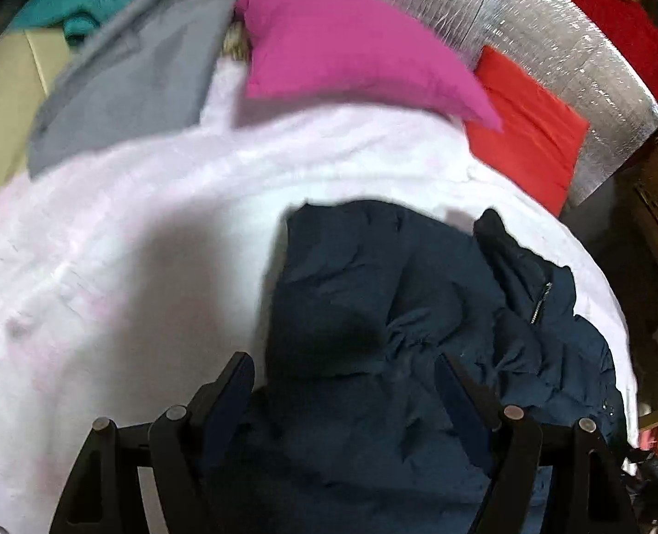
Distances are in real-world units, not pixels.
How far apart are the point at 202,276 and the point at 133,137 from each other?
233 millimetres

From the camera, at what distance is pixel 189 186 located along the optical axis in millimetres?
236

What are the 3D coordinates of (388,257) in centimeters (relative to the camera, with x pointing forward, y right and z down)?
(20.2, 4.3, -0.7)

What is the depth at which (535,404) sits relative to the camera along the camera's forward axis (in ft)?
0.50

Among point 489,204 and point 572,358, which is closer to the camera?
point 572,358

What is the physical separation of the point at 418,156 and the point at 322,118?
0.14 metres

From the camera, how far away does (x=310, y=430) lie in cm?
12.2

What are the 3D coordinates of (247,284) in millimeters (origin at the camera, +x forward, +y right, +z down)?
(198, -59, 13)

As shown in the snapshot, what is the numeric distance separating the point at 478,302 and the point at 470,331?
0.04 meters

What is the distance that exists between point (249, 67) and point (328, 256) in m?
0.35

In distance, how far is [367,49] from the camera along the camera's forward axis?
0.24 meters

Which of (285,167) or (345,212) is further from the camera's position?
(285,167)

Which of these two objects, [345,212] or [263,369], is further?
[345,212]

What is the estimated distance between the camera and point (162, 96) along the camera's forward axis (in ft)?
0.88

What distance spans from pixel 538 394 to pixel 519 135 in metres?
0.66

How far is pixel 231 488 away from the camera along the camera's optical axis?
0.358ft

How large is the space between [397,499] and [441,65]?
446 millimetres

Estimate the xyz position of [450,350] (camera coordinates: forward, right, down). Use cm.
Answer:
(16.8, 8.0, 5.4)

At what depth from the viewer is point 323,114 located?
346 millimetres

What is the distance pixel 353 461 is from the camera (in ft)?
0.38

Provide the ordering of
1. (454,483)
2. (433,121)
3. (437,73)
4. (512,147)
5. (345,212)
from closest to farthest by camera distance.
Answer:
(454,483) < (345,212) < (437,73) < (433,121) < (512,147)

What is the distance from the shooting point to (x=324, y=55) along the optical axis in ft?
0.76

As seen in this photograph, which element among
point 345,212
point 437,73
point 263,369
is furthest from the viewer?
point 437,73
